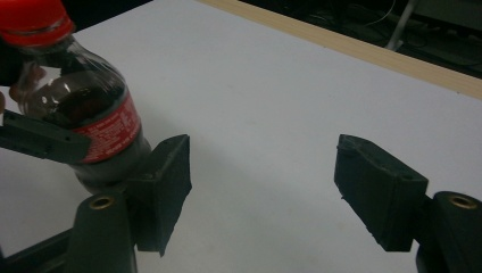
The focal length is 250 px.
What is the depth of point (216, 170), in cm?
26.8
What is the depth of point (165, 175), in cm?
7.2
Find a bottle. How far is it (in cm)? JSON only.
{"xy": [74, 94], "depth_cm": 13.7}
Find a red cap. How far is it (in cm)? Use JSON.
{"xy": [35, 23], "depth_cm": 11.5}
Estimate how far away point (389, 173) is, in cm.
6.9
